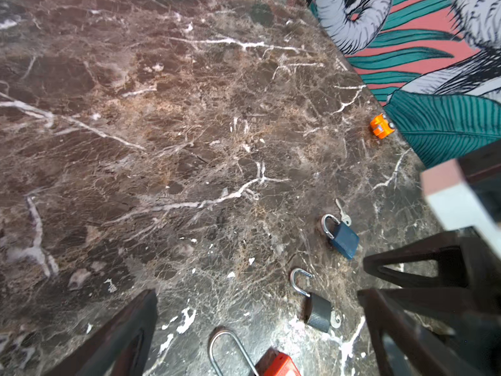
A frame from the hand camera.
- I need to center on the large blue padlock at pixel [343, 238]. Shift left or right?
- right
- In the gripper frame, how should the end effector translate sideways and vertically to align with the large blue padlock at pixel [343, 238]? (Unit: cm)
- right by 12.2 cm and down by 12.0 cm
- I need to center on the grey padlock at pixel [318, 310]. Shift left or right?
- right
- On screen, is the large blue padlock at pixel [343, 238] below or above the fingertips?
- above
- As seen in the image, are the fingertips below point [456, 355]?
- no
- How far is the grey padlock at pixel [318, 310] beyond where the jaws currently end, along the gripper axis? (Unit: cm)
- 9.5 cm
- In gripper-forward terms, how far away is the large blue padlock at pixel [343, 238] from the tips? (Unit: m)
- 0.171 m
